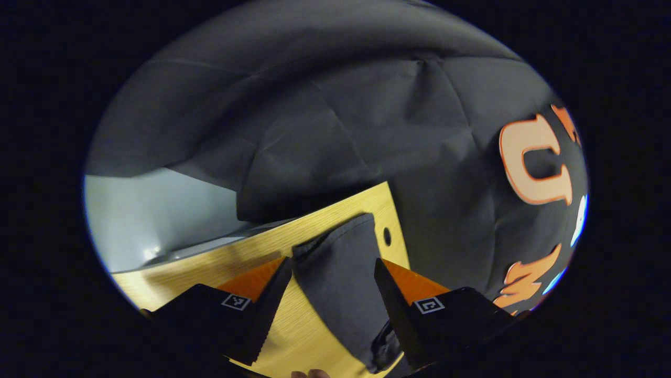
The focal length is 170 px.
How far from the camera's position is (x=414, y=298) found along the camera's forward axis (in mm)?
73

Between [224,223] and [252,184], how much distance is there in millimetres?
300

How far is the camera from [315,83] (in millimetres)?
408

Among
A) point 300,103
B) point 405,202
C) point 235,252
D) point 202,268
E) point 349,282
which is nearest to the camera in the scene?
point 202,268

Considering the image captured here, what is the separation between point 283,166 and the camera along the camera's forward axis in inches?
25.61

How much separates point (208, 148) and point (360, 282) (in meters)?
0.739

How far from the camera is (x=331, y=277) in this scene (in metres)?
0.217

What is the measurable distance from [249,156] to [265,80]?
15.82 inches

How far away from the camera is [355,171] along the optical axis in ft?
2.032

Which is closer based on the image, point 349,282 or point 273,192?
point 349,282

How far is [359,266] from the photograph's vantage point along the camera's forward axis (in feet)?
0.924

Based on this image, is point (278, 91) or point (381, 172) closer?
point (278, 91)

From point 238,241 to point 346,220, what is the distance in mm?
198

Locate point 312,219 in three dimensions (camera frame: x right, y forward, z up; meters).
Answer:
(-0.031, 0.234, -0.044)

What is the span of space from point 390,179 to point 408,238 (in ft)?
0.867

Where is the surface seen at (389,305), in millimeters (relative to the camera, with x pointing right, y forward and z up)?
(39, 90, -93)

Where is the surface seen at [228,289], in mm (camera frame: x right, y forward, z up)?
(-71, 78, -74)

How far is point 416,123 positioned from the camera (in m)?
0.462

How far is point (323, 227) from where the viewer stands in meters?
0.247

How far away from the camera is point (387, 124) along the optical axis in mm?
499

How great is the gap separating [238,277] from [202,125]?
55.0cm

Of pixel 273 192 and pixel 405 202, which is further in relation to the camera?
pixel 273 192

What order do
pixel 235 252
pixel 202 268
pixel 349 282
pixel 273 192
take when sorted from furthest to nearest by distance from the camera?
1. pixel 273 192
2. pixel 349 282
3. pixel 235 252
4. pixel 202 268
